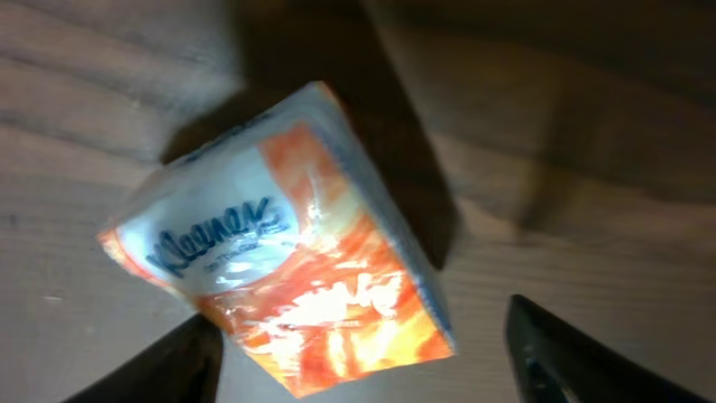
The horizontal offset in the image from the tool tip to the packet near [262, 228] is 1.7 cm left.
